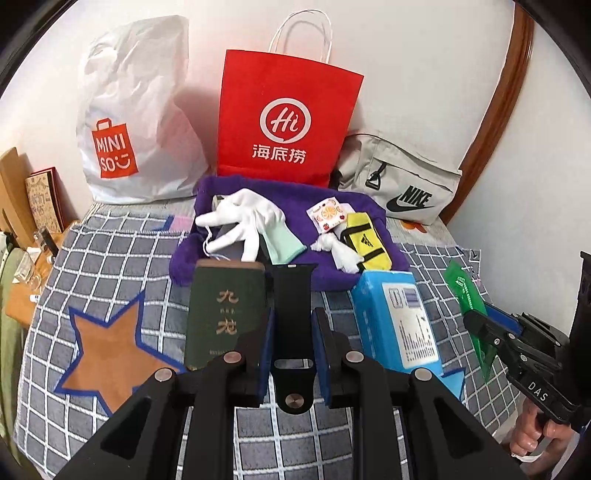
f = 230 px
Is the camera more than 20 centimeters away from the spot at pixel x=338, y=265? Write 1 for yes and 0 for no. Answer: 1
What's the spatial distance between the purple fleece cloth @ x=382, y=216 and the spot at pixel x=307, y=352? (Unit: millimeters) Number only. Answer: 376
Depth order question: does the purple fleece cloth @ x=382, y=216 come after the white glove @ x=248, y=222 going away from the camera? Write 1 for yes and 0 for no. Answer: 1
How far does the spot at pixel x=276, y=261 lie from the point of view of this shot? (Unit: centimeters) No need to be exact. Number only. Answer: 32
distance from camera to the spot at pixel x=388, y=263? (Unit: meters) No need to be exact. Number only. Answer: 0.34
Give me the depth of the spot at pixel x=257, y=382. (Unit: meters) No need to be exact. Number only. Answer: 0.07
